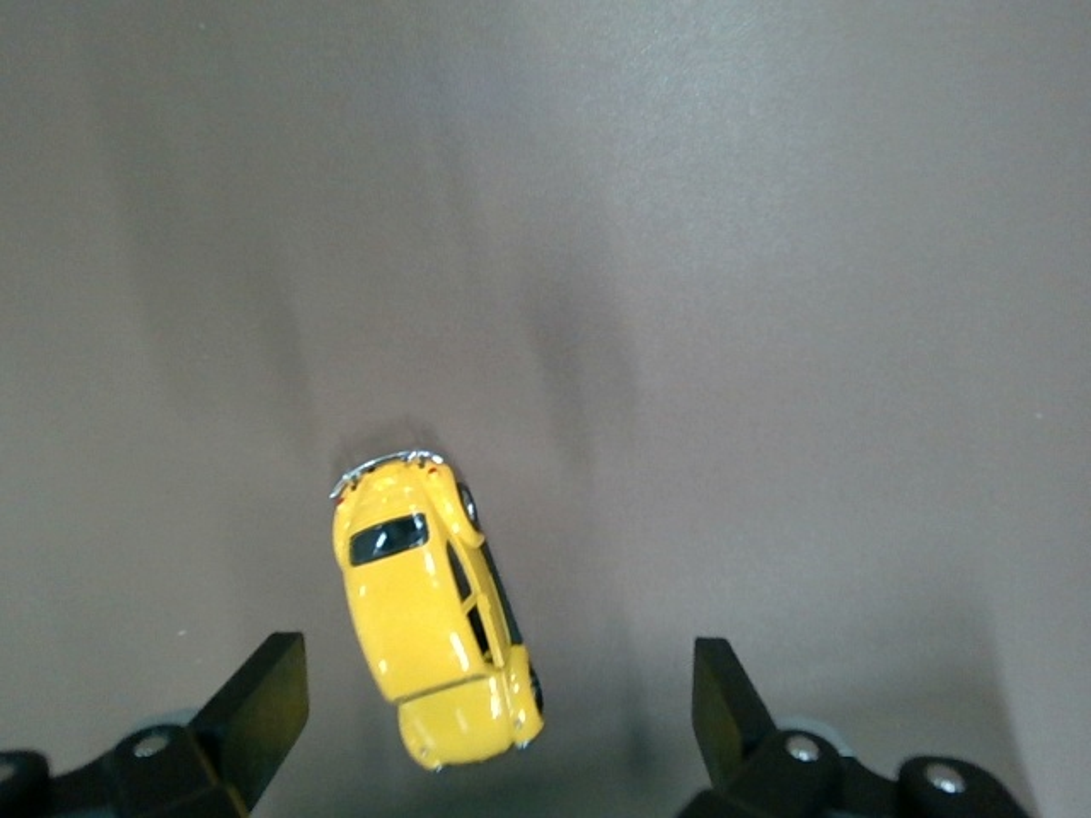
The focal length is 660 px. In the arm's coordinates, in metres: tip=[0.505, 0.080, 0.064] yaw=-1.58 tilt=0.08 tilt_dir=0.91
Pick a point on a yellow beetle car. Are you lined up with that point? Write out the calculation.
Yellow beetle car: at (437, 631)
Spot straight below the gripper: (529, 566)
Gap right in the picture ≈ -0.026 m
Gap up in the picture ≈ -0.009 m
Picture right, in the arm's axes = (cos(yaw), sin(yaw)) = (cos(-1.58), sin(-1.58)) = (-0.009, -1.000)
Picture up, in the arm's axes = (-sin(yaw), cos(yaw)) = (1.000, -0.009)
Move = gap right · picture right + gap up · picture up = -0.026 · (-0.009, -1.000) + (-0.009) · (1.000, -0.009) = (-0.009, 0.026) m
New position = tip + move = (0.505, 0.080) + (-0.009, 0.026) = (0.496, 0.106) m
Length of the move = √((-0.009)² + 0.026²) = 0.028 m
Lined up (within 0.02 m)? 0.028 ≥ 0.02, so no
